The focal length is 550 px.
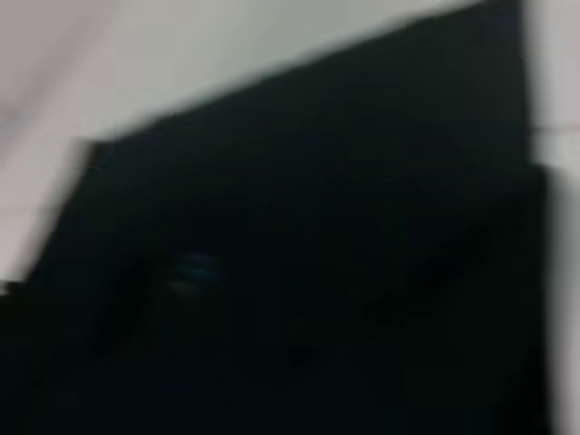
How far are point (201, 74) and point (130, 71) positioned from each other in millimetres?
229

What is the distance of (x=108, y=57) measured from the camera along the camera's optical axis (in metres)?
1.036

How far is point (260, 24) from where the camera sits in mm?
769

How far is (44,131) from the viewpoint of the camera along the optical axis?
3.104 ft

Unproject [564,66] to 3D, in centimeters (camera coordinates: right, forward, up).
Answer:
(19.2, 39.8, 10.9)

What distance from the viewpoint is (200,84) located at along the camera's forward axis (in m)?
0.748

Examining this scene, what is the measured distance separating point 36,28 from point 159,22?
20.7cm

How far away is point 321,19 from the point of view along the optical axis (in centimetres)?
67.7

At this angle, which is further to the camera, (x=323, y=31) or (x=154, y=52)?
(x=154, y=52)

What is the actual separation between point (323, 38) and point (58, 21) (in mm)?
555

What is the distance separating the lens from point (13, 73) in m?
0.899

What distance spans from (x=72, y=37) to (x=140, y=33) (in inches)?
4.77

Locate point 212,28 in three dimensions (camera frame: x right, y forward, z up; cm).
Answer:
(-12.9, 85.6, 29.5)

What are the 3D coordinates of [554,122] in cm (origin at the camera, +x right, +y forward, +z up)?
(17.3, 37.1, 6.4)

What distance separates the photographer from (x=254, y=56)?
717 millimetres

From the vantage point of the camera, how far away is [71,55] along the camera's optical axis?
0.977m

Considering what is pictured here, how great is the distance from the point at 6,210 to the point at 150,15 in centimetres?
46.9

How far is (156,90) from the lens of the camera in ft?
2.712

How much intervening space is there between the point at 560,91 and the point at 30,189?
74.8 cm
